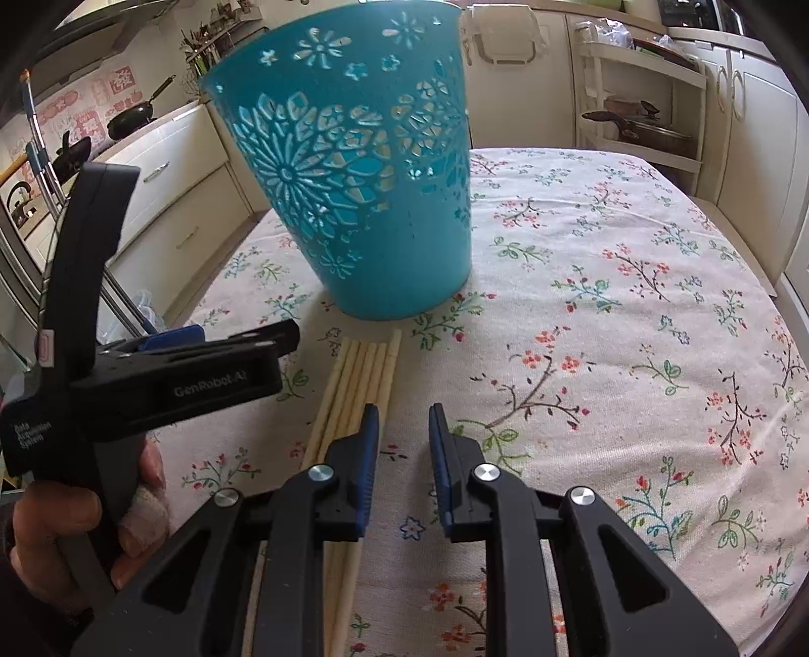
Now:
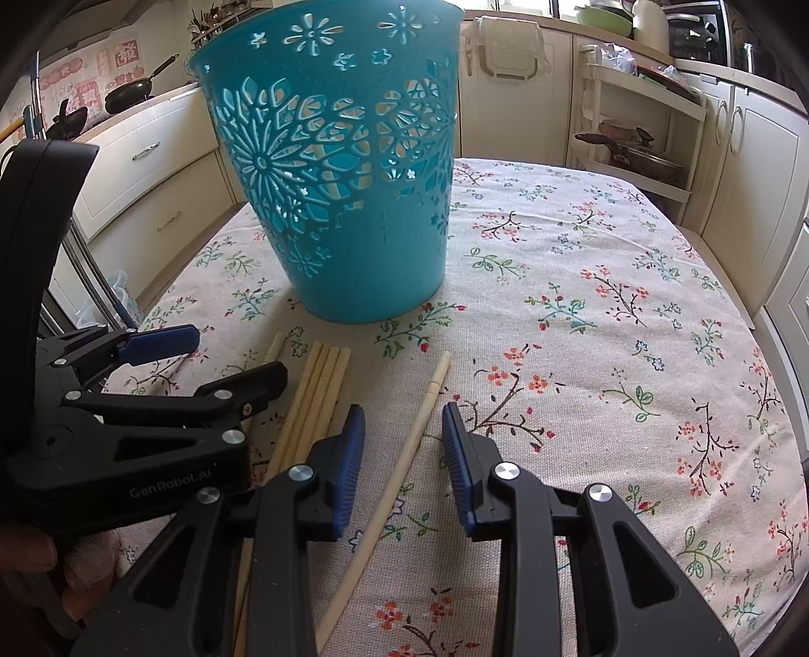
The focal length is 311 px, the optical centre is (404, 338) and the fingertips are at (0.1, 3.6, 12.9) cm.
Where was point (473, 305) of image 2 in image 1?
[501, 293]
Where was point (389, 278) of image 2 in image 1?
[419, 273]
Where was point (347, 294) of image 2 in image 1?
[380, 292]
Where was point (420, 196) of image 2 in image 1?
[443, 192]
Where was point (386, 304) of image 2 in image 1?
[418, 298]
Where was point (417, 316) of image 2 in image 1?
[450, 307]
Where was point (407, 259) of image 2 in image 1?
[435, 254]
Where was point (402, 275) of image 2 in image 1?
[432, 269]
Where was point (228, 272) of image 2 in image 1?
[258, 281]
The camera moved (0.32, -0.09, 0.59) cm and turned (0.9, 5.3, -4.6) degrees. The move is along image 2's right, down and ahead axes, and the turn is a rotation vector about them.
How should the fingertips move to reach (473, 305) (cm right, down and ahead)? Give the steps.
Match in image 1: (501, 293)
Lens distortion: small
Without the rotation = (501, 293) rotated by (-0.9, -5.3, 4.6) degrees = (473, 306)
Parallax in y = 306 − 305 = 1 px, too small to triangulate
Depth ≈ 17.3 cm
Right of the camera = (x − centre x) × depth ÷ focal length = (473 − 404) × 17.3 ÷ 311 = 3.8 cm
Down from the camera = (y − centre y) × depth ÷ focal length = (305 − 338) × 17.3 ÷ 311 = -1.8 cm
From the fingertips = (right, down, depth) − fingertips = (3.8, -1.8, 17.3) − (0.1, 3.6, 12.9) = (3.7, -5.4, 4.4) cm
Between the fingers? no
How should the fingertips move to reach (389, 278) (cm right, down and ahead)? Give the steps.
Match in image 1: (419, 273)
Lens distortion: small
Without the rotation = (419, 273) rotated by (-0.9, -5.3, 4.6) degrees = (395, 278)
Parallax in x = 395 − 389 = 6 px, too small to triangulate
Depth ≈ 15.1 cm
Right of the camera = (x − centre x) × depth ÷ focal length = (389 − 404) × 15.1 ÷ 311 = -0.7 cm
Down from the camera = (y − centre y) × depth ÷ focal length = (278 − 338) × 15.1 ÷ 311 = -2.9 cm
From the fingertips = (right, down, depth) − fingertips = (-0.7, -2.9, 15.1) − (0.1, 3.6, 12.9) = (-0.8, -6.5, 2.2) cm
Between the fingers? no
